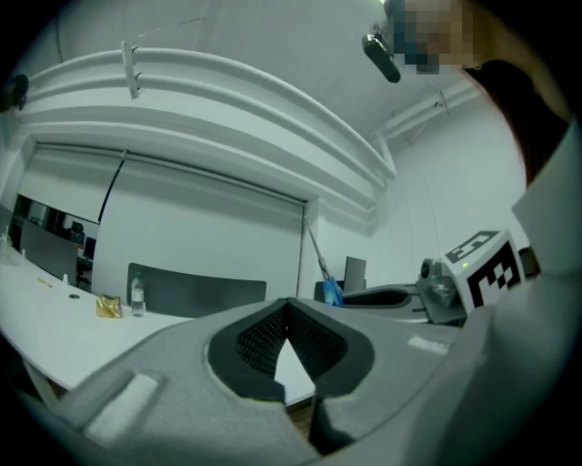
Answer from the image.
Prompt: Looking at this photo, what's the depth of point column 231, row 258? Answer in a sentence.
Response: The camera is 1.02 meters from point column 231, row 258.

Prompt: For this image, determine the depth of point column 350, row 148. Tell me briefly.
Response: Close to 1.68 meters.

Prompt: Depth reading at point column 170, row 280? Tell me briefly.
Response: About 0.58 meters from the camera.

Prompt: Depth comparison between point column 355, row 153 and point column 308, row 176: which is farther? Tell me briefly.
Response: point column 355, row 153

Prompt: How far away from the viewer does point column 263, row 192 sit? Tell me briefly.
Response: 1.25 meters or so.

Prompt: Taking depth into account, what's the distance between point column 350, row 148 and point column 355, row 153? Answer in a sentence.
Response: I get 0.10 meters.

